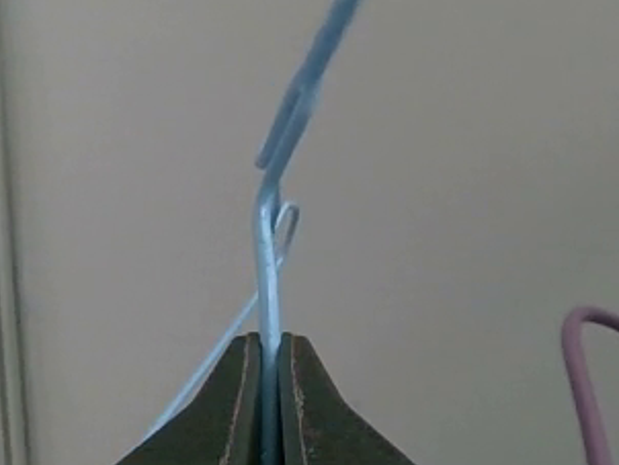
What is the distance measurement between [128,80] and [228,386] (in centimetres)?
68.6

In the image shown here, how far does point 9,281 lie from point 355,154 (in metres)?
0.387

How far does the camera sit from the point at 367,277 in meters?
0.698

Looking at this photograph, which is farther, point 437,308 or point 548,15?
point 437,308

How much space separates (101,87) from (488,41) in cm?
36.4

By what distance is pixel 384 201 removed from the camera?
27.05 inches

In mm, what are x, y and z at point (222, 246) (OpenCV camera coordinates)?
(-81, 14, 744)

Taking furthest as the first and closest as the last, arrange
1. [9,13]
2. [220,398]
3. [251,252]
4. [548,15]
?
1. [9,13]
2. [251,252]
3. [548,15]
4. [220,398]

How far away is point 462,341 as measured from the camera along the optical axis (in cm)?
67.5

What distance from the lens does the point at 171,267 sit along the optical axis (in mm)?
765

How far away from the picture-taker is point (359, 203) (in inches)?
27.34

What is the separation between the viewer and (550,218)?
2.105 feet

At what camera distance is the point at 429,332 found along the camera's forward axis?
26.96 inches

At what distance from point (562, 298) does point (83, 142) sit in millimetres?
467

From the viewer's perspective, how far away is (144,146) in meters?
0.762

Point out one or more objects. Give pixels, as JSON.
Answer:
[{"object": "hanger", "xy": [269, 234]}]

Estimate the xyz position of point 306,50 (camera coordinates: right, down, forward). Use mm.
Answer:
(-3, -156, 699)

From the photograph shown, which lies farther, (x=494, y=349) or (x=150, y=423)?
(x=150, y=423)
